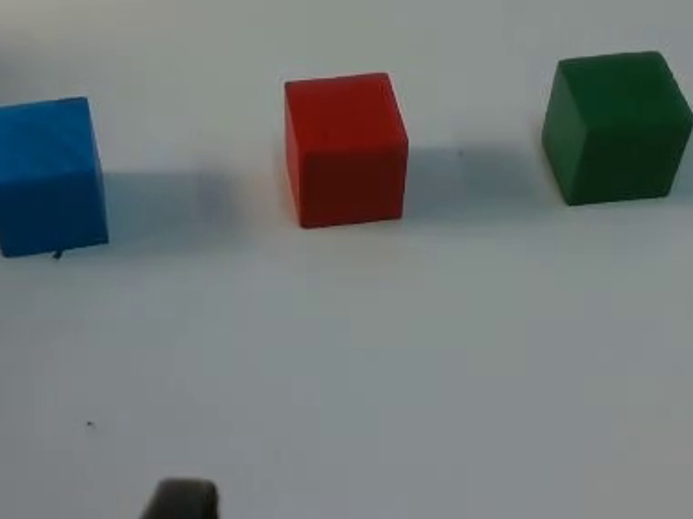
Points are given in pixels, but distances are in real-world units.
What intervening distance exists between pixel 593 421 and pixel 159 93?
0.28m

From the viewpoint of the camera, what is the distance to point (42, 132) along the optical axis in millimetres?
486

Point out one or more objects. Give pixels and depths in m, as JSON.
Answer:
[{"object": "blue cube", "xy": [41, 175], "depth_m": 0.468}]

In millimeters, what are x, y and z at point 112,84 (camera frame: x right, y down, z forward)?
(-125, -94, 586)

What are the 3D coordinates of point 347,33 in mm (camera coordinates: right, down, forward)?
(0, -125, 618)

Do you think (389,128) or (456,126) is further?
(456,126)

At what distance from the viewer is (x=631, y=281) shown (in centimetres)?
50.3

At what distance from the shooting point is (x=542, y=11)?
0.63 m

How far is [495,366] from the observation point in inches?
18.47

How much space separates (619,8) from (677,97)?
0.14 m

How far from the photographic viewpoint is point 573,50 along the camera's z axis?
0.61 m

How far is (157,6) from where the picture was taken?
632 mm

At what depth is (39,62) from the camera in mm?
596

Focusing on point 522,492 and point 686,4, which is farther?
point 686,4

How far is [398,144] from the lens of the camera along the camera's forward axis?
48.8cm

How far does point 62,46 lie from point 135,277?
0.584 feet

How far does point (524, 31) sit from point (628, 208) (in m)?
0.14

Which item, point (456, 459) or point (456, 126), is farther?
point (456, 126)
